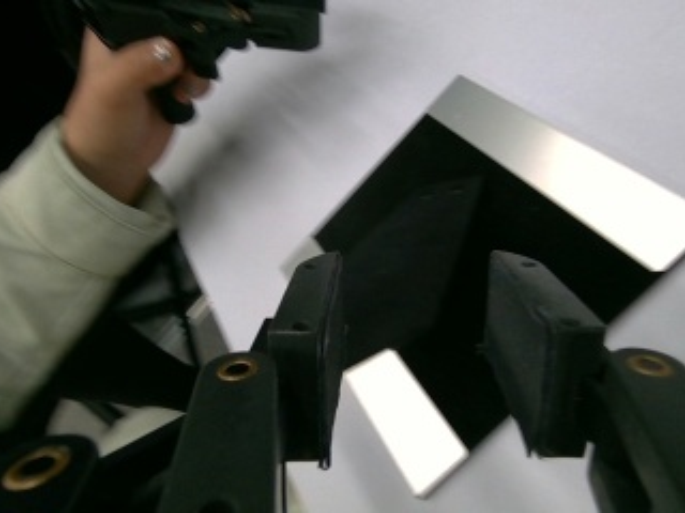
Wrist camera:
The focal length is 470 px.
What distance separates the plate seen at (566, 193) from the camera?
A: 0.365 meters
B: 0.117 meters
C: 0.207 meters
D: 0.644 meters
C
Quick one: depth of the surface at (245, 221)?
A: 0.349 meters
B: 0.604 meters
A
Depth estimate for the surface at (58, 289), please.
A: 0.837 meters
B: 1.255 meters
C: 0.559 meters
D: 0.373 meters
D
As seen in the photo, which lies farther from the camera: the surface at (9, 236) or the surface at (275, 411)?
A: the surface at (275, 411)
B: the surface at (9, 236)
B
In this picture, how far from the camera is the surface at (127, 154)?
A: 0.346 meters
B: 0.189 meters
A
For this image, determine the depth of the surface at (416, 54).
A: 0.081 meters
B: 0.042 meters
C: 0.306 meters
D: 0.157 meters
C
